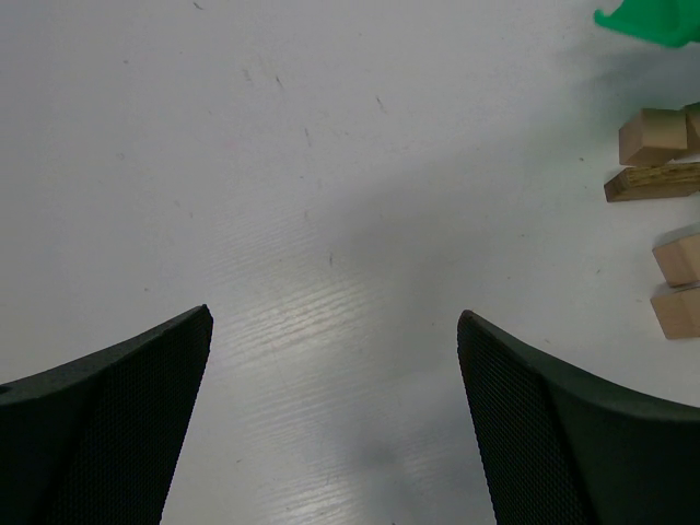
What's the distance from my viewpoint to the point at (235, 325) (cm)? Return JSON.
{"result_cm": 31.1}
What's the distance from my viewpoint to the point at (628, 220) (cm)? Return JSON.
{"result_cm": 31.1}
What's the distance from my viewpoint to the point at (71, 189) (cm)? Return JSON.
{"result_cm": 34.3}
